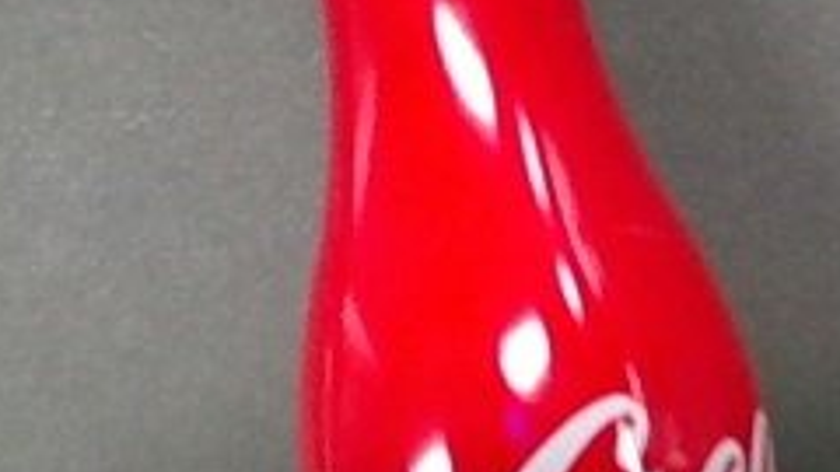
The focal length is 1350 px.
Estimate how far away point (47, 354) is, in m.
0.187
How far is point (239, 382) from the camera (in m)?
0.182
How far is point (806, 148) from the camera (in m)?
0.165
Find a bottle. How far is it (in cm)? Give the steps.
Position in the image: (540, 470)
Edge pixels: (306, 401), (734, 331)
Apparent size = sqrt((734 - 306)^2 + (401 - 331)^2) = 434 px
Real size ≈ 4.2 cm
Distance = focal length * real size / apparent size = 1350 * 4.2 / 434 = 13.1 cm
